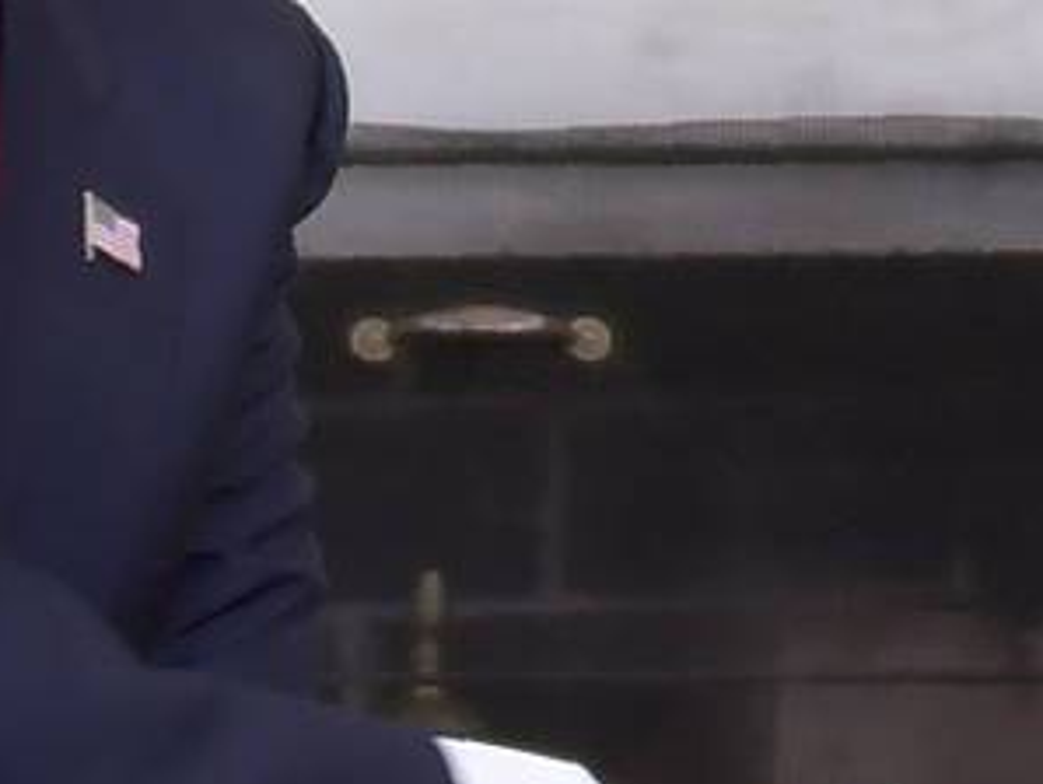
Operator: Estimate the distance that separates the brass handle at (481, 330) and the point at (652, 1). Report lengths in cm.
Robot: Roughly 22.2 centimeters
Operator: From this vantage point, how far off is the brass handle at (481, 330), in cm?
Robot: Roughly 211.8 centimeters
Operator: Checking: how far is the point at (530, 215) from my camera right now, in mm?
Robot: Roughly 2133 millimeters
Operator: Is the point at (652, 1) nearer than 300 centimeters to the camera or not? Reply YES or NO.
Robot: YES
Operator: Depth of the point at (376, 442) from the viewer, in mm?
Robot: Roughly 2155 millimeters
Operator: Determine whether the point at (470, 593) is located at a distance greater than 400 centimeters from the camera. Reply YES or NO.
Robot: NO
